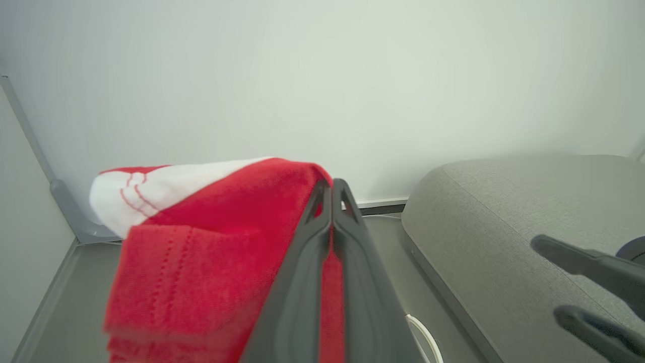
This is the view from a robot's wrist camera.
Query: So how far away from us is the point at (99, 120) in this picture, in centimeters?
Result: roughly 42.6 cm
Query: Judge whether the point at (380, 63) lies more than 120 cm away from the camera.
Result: no
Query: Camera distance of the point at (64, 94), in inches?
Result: roughly 15.2 in
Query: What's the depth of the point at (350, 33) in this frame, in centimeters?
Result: roughly 49.1 cm
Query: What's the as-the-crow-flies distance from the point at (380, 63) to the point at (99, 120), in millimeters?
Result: roughly 554 mm
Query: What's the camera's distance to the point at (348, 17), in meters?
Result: roughly 0.473 m
